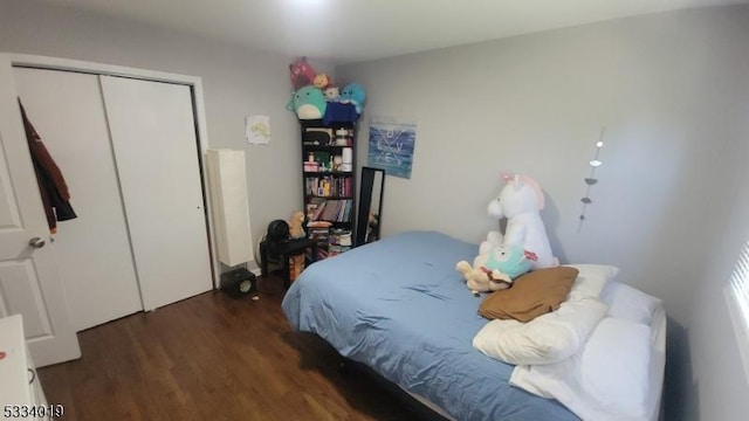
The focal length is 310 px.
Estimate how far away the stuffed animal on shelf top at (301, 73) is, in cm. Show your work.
Edges: (298, 58), (307, 85)
True size: about 28.6 cm
Apparent size = sqrt((307 - 298)^2 + (85 - 58)^2) = 28 px
Depth = focal length * true size / apparent size = 310 * 28.6 / 28 = 316.6 cm
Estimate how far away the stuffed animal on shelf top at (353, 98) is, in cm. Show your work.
Edges: (341, 89), (364, 104)
True size: about 28.7 cm
Apparent size = sqrt((364 - 341)^2 + (104 - 89)^2) = 27 px
Depth = focal length * true size / apparent size = 310 * 28.7 / 27 = 329.5 cm
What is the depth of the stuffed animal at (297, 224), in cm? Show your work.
Edges: (296, 211), (297, 238)
True size: about 29.0 cm
Apparent size = sqrt((297 - 296)^2 + (238 - 211)^2) = 27 px
Depth = focal length * true size / apparent size = 310 * 29.0 / 27 = 333.0 cm
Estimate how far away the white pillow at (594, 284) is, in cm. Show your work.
Edges: (567, 300), (618, 268)
True size: about 33.6 cm
Apparent size = sqrt((618 - 567)^2 + (300 - 268)^2) = 60 px
Depth = focal length * true size / apparent size = 310 * 33.6 / 60 = 173.6 cm
